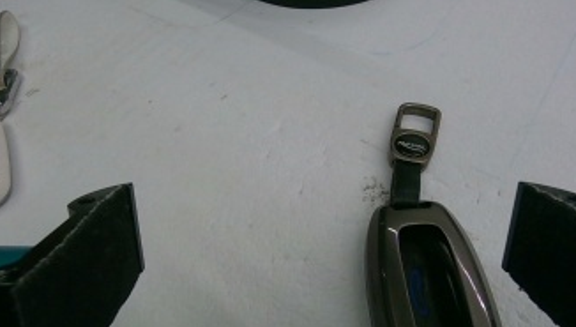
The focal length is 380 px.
Guess how far the dark fob is from the lens. -> Estimated at 13.1 cm.
